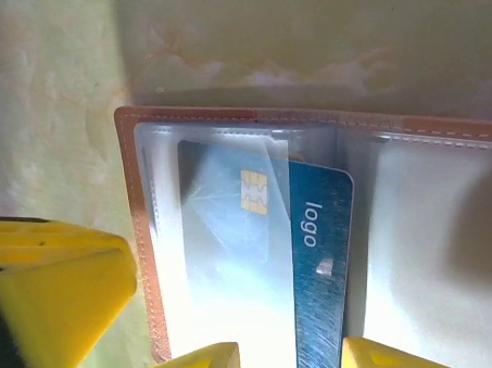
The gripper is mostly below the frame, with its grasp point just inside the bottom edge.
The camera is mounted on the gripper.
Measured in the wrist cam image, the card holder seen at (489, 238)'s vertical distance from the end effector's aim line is 29 millimetres up.
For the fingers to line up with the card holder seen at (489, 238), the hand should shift 39 millimetres to the right.
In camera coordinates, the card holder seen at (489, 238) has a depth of 83 millimetres.
